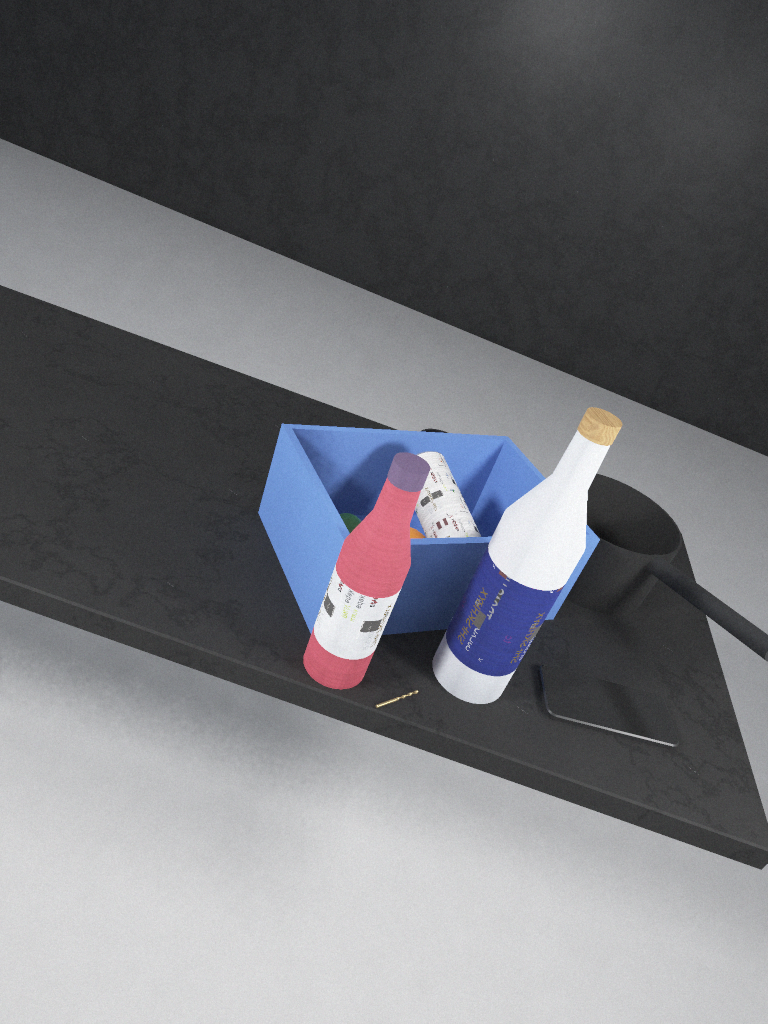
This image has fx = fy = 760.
<question>From where this photo was taken, how far away is the pot at (x=635, y=573)?</question>
<answer>I'd estimate 0.89m.</answer>
<question>What's the depth of the spot at pixel (x=452, y=641) in this frame?</question>
<answer>The depth is 0.72m.</answer>
<question>Which is closer to where the photo was taken from, the bottle at (x=366, y=580) or the spot at pixel (x=145, y=213)?</question>
<answer>the bottle at (x=366, y=580)</answer>
<question>Estimate how far from the lens the spot at pixel (x=458, y=320) is.</question>
<answer>Somewhere near 4.01m.</answer>
<question>Is the spot at pixel (x=607, y=556) less than 2m out from the lens?</question>
<answer>Yes.</answer>
<question>Is the spot at pixel (x=751, y=7) or the spot at pixel (x=248, y=871) the nearer one?</question>
<answer>Going with the spot at pixel (x=248, y=871).</answer>
